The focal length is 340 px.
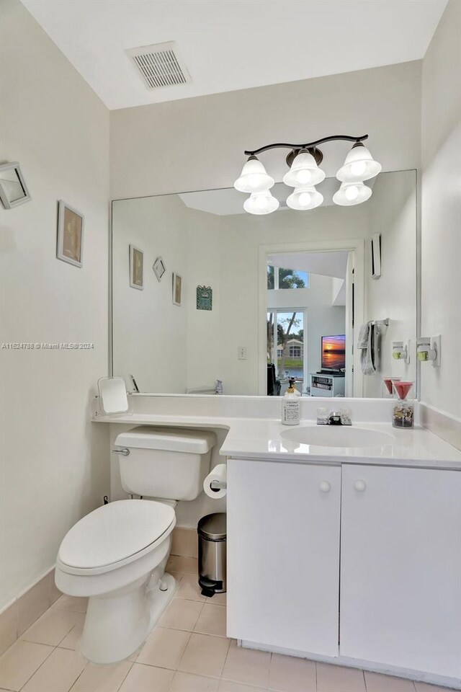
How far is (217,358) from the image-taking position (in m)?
1.80

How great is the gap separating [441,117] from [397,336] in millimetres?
901

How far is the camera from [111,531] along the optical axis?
130cm

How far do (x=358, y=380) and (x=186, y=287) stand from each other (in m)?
1.01

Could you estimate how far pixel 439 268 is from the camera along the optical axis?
1.36 meters

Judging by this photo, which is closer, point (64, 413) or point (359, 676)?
point (359, 676)

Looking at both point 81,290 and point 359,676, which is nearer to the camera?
point 359,676

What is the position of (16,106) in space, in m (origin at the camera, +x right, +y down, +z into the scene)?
(-0.82, -0.92, 1.29)

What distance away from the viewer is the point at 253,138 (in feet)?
5.67

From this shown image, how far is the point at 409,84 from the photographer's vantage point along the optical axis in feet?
5.16

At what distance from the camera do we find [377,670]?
1.18 m

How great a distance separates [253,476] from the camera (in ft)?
3.89

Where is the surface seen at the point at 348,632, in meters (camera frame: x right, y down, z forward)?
(0.40, 0.97, 1.14)

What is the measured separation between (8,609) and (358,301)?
1.92 metres

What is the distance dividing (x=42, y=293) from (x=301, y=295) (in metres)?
1.18

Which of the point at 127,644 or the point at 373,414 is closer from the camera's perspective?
the point at 127,644

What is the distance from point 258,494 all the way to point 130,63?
6.45ft

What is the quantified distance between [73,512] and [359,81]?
249 cm

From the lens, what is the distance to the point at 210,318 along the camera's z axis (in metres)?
1.81

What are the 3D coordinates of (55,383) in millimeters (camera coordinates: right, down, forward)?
(-779, 166, 1508)

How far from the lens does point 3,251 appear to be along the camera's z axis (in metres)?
1.24
